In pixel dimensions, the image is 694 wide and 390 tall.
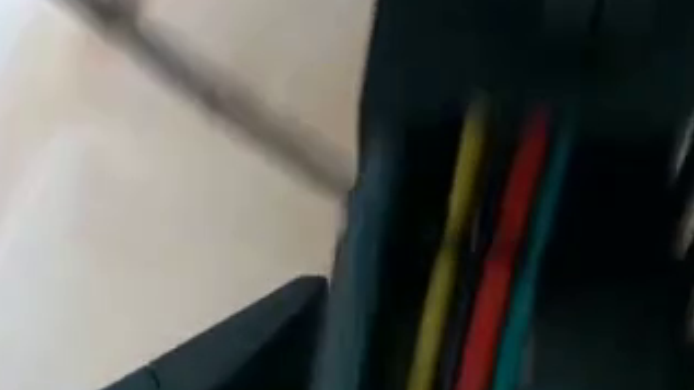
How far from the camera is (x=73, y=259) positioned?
0.476 ft

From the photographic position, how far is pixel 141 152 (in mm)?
158

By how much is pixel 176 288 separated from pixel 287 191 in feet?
0.092

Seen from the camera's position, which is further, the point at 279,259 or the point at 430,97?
the point at 279,259

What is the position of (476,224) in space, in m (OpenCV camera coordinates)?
(0.018, 0.004, 0.097)

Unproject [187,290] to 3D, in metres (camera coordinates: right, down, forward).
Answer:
(-0.029, 0.018, 0.139)

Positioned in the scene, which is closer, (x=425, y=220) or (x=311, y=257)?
(x=425, y=220)

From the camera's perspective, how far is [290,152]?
6.06 inches

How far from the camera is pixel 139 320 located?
5.37 inches

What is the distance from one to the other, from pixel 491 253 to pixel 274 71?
0.292 feet

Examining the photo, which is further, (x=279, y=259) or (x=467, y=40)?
(x=279, y=259)

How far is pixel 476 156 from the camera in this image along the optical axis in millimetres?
99

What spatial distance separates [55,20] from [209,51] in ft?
0.129

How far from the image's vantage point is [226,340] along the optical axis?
0.083 m

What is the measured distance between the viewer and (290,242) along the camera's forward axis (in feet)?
0.465

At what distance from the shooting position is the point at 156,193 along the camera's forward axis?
0.499ft

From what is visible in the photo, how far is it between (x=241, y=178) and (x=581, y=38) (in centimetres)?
7.8

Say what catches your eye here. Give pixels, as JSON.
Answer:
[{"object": "channel", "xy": [476, 360]}]
